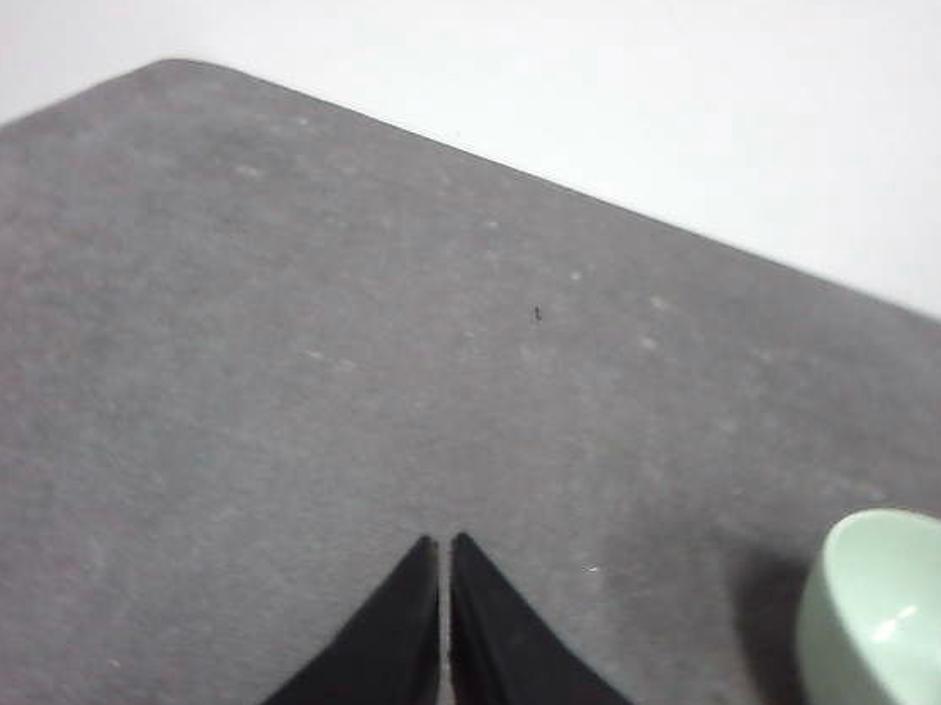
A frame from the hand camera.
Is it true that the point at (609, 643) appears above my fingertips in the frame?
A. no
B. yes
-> A
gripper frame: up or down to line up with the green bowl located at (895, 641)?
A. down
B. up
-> A
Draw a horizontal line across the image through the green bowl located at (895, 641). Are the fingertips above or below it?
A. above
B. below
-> A
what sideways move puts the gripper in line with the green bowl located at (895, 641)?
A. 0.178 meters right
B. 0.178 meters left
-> A
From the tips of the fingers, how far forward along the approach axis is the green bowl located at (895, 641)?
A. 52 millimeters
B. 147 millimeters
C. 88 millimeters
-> B
